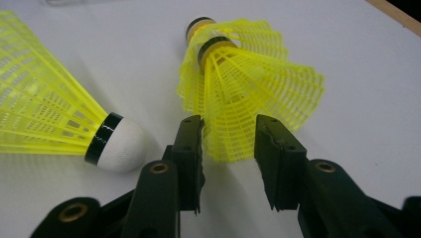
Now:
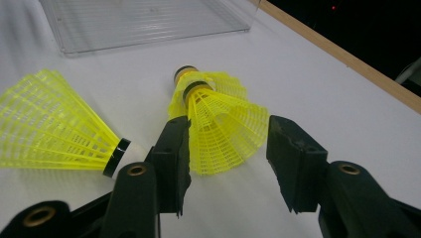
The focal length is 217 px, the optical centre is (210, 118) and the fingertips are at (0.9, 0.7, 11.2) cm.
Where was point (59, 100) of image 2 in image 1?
[9, 54]
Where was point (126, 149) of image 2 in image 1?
[115, 127]
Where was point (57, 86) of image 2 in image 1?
[6, 33]
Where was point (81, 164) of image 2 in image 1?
[54, 147]
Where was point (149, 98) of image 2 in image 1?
[154, 60]
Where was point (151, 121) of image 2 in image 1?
[155, 90]
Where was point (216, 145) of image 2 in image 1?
[238, 123]
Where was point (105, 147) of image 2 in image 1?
[86, 125]
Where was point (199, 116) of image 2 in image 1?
[224, 81]
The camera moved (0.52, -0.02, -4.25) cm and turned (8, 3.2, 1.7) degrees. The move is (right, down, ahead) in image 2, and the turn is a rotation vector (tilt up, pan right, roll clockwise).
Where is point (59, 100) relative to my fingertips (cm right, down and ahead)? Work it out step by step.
In image 1: (9, 54)
Lens distortion: small
Corrected for the turn = (9, 54) rotated by (-8, -3.2, -1.7) degrees = (-10, 89)
Shift in x = -10 − 59 = -69 px
Pixels from centre = -10 − 210 = -220 px
Depth = (focal length × move right − pixels from centre × move ahead) ÷ shift = (217 × 0.52 − (-220) × (-4.25)) ÷ (-69) = (112.84 − 935) ÷ (-69) = -822.16 ÷ (-69) = 11.9 cm
Right of the camera = (x − centre x) × depth ÷ focal length = (59 − 210) × 11.9 ÷ 217 = -8.3 cm
Down from the camera = (y − centre y) × depth ÷ focal length = (100 − 118) × 11.9 ÷ 217 = -1.0 cm
Offset = (right, down, depth) − fingertips = (-8.3, -1.0, 11.9) − (0.9, 0.7, 11.2) = (-9.2, -1.7, 0.7) cm
Between the fingers? no
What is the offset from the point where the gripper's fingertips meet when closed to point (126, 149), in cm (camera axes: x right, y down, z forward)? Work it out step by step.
In image 1: (115, 127)
Lens distortion: small
Corrected for the turn = (115, 127) rotated by (-8, -3.2, -1.7) degrees = (99, 162)
Shift in x = 99 − 126 = -27 px
Pixels from centre = 99 − 210 = -111 px
Depth = (focal length × move right − pixels from centre × move ahead) ÷ shift = (217 × 0.52 − (-111) × (-4.25)) ÷ (-27) = (112.84 − 471.75) ÷ (-27) = -358.91 ÷ (-27) = 13.3 cm
Right of the camera = (x − centre x) × depth ÷ focal length = (126 − 210) × 13.3 ÷ 217 = -5.1 cm
Down from the camera = (y − centre y) × depth ÷ focal length = (149 − 118) × 13.3 ÷ 217 = 1.9 cm
Offset = (right, down, depth) − fingertips = (-5.1, 1.9, 13.3) − (0.9, 0.7, 11.2) = (-6.0, 1.2, 2.1) cm
Between the fingers? no
